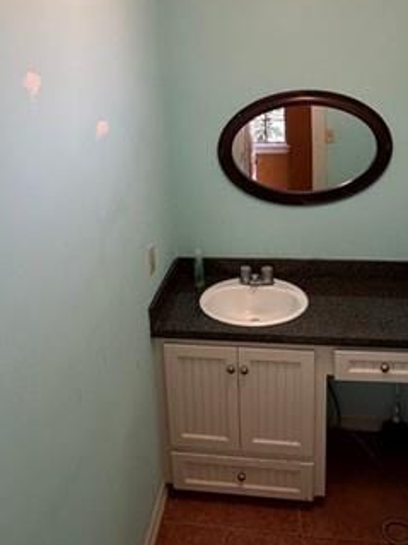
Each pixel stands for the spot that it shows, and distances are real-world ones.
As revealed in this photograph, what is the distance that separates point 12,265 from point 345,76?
159 cm

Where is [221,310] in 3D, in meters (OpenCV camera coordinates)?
(0.07, 0.13, 2.23)

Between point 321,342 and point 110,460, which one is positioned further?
point 321,342

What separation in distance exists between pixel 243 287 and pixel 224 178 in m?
0.49

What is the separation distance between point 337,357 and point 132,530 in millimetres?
931

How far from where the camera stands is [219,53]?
6.68 ft

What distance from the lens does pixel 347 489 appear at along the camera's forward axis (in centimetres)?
238

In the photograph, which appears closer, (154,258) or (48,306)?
(48,306)

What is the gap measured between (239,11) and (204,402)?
1585 mm

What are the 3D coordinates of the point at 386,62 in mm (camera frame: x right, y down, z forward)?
(739, -861, 1966)

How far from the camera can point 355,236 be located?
2.28 metres

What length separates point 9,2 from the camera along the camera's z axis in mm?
951

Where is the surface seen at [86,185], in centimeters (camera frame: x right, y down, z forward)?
(-32, -25, 138)

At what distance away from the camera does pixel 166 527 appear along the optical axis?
7.39ft

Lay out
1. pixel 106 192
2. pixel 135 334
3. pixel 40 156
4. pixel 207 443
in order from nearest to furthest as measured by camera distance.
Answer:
pixel 40 156, pixel 106 192, pixel 135 334, pixel 207 443

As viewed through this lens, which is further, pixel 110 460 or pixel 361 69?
pixel 361 69

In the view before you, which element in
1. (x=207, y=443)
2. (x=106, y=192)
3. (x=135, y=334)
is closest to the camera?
(x=106, y=192)

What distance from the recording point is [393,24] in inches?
75.0

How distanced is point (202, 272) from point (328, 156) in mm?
770

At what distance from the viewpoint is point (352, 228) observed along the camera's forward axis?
2272mm

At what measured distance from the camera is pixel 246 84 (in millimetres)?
2078

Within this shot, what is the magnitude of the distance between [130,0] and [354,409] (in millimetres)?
2099

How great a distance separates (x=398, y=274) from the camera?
2.31 meters
